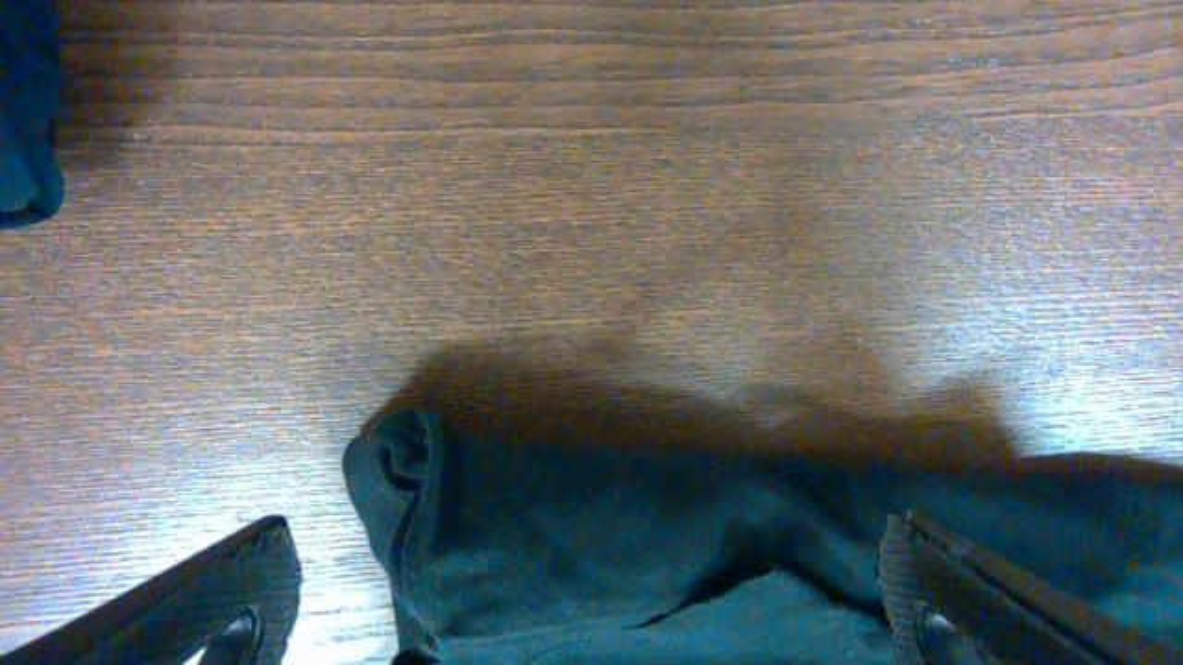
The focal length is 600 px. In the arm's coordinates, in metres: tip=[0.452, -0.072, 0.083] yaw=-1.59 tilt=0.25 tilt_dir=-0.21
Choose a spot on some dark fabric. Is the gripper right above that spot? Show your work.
Dark fabric: at (573, 555)
Spot straight below the gripper: (576, 384)
Error right in the picture ~ -0.001 m
Error up in the picture ~ -0.045 m
Picture right, in the arm's axes = (cos(yaw), sin(yaw)) = (cos(-1.59), sin(-1.59)) = (-0.019, -1.000)
Picture up, in the arm's axes = (-sin(yaw), cos(yaw)) = (1.000, -0.019)
Move = error right * picture right + error up * picture up = -0.001 * (-0.019, -1.000) + (-0.045) * (1.000, -0.019) = (-0.045, 0.002) m
New position = tip + move = (0.452, -0.072) + (-0.045, 0.002) = (0.407, -0.070) m
Length of the move = sqrt((-0.045)**2 + 0.002**2) = 0.045 m
Lined up (within 0.02 m)? 0.045 >= 0.02, so no
